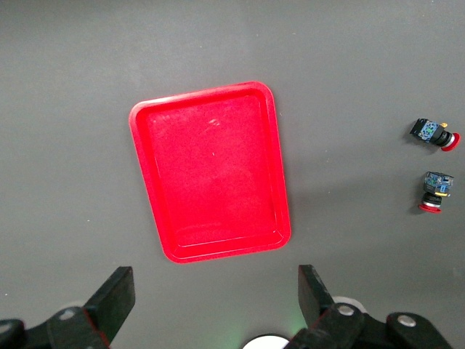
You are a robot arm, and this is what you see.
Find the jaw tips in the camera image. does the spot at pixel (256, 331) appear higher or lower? The spot at pixel (256, 331) is lower in the camera image.
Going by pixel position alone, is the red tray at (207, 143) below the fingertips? No.
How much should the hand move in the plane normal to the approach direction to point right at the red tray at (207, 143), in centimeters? It's 4.3 cm to the left and 9.4 cm up.
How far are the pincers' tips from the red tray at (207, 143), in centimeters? My estimate: 40.5 cm.
